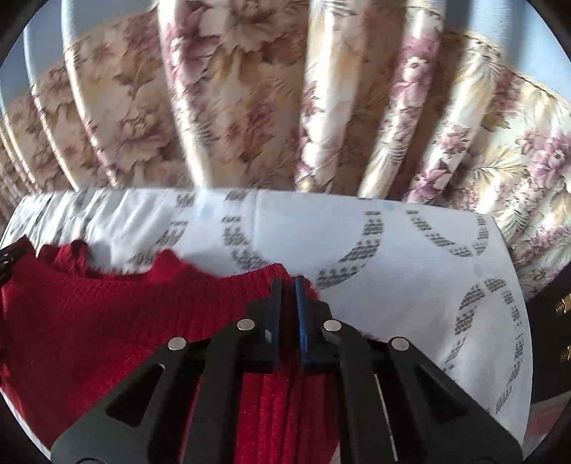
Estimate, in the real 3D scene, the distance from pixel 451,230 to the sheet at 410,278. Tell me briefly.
Close to 10.5 cm.
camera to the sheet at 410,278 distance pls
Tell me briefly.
17.5 cm or so.
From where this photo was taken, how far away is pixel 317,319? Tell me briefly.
Roughly 8.5 cm.
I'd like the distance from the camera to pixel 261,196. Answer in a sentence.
It's 22.7 cm away.
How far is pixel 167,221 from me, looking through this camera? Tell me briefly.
20.6 cm or so.
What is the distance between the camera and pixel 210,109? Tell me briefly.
About 25.6 cm from the camera.
